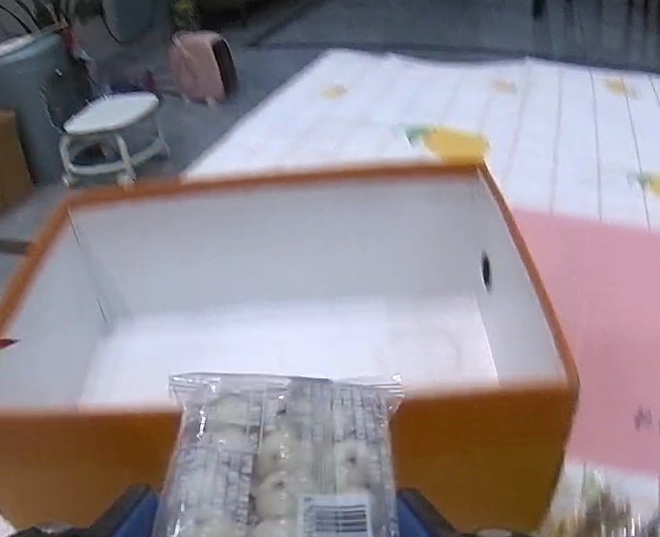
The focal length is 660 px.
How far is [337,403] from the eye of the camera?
6.07 inches

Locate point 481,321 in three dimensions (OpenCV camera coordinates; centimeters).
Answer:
(11.1, 3.7, 47.8)

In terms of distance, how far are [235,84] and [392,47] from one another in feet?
2.610

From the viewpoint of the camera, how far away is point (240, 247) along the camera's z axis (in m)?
0.473

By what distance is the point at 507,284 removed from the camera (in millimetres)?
398

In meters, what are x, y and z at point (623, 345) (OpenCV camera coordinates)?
(0.216, 0.051, 0.451)

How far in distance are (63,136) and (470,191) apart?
1545 mm

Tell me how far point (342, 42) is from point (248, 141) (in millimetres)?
2113

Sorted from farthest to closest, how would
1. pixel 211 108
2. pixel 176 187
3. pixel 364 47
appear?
pixel 364 47, pixel 211 108, pixel 176 187

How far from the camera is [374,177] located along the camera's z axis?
44.6 cm

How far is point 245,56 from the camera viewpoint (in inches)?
105.16

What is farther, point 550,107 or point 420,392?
point 550,107

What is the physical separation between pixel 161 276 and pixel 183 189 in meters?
0.076

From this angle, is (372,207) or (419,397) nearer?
(419,397)

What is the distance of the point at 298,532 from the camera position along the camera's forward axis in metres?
0.123

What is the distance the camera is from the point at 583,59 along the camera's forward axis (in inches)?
96.41

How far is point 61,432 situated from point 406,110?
67.0 centimetres

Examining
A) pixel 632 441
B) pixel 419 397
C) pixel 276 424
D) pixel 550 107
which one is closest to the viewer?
pixel 276 424

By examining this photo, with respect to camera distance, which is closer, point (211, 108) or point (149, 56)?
point (211, 108)

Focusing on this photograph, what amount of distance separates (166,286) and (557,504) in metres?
0.318

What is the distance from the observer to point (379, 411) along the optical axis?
0.499 ft

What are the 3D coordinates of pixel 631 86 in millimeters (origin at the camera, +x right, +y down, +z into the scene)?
(461, -285, 914)

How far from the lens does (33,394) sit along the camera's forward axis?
37.2 centimetres
